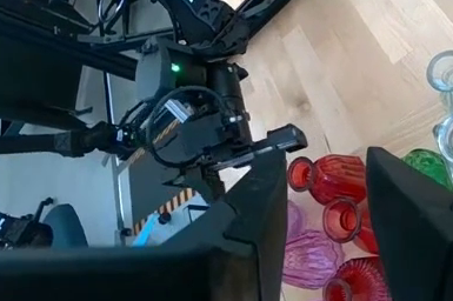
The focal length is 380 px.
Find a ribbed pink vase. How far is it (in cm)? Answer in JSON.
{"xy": [313, 258], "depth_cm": 44.1}
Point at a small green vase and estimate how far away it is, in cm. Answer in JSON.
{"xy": [422, 159], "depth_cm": 37.9}
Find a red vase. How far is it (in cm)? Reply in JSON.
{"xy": [331, 175], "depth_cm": 41.3}
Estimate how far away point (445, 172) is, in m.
0.37
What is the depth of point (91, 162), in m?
2.74
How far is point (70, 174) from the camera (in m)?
2.86
